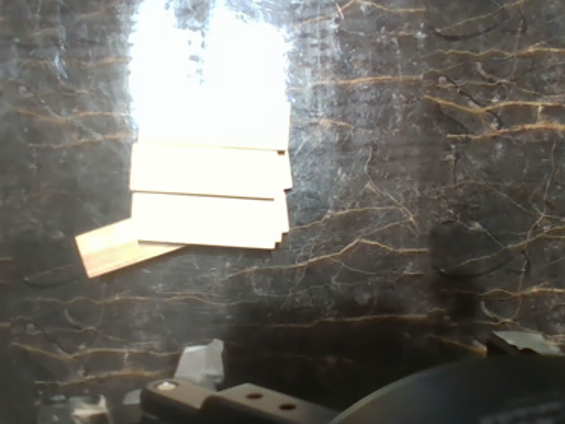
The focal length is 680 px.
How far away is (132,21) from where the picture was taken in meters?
0.414

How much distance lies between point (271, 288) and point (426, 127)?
0.452 ft

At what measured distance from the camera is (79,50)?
0.413 meters

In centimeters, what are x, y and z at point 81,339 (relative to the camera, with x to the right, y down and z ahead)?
(-12.5, 8.0, 42.2)

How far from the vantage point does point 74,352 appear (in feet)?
1.385

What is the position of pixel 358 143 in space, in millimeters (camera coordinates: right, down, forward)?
(47, -43, 427)

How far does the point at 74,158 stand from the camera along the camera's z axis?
1.366ft

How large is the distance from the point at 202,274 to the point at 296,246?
61 mm

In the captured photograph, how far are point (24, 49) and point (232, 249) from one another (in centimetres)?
17.8

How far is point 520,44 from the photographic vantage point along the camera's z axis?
43.1 centimetres

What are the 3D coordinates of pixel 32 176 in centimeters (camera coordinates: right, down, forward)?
(-15.5, -2.2, 41.5)

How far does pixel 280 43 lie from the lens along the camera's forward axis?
0.421 meters

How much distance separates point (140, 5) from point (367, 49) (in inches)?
5.61

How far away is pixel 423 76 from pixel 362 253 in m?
0.115

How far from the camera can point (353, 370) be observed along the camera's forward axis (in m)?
0.434

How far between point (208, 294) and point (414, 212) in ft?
0.451

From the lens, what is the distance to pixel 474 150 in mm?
432

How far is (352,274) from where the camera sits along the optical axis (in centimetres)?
43.1
